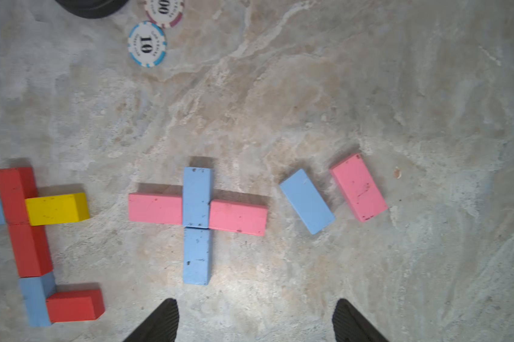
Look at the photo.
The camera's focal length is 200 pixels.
How wide is the light blue block located at (x=196, y=236), so I know how far to open the claw? No need to be exact.
31 millimeters
In the real world, how long is the pink block located at (x=350, y=172)? No need to be exact.
61 millimeters
Where along the depth axis is the light blue block located at (x=196, y=236), counting from the camera? No need to be exact.
223 millimeters
I want to know how far the pink block located at (x=350, y=172) is from the camera. No need to be exact.
202 millimeters
